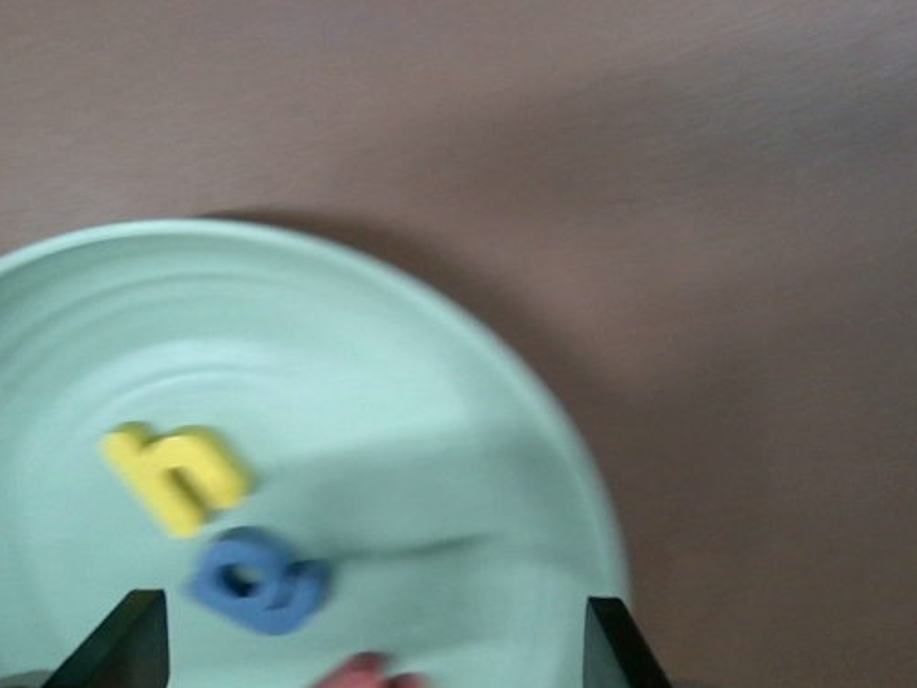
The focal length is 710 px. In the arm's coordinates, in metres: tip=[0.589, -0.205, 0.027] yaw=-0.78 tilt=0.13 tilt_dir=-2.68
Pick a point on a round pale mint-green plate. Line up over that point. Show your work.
Round pale mint-green plate: at (413, 460)
Going straight down, the gripper lands at: (387, 573)
Gap right in the image ≈ 0.008 m
Gap up in the image ≈ 0.033 m
Image right, in the arm's axes = (cos(yaw), sin(yaw)) = (cos(-0.78), sin(-0.78)) = (0.711, -0.703)
Image up, in the arm's axes = (-sin(yaw), cos(yaw)) = (0.703, 0.711)
Move = gap right * image right + gap up * image up = 0.008 * (0.711, -0.703) + 0.033 * (0.703, 0.711) = (0.029, 0.018) m
Goal = tip + move = (0.589, -0.205) + (0.029, 0.018) = (0.618, -0.187) m
Length of the move = sqrt(0.029^2 + 0.018^2) = 0.034 m
Already lined up (within 0.02 m)? 0.034 >= 0.02, so no
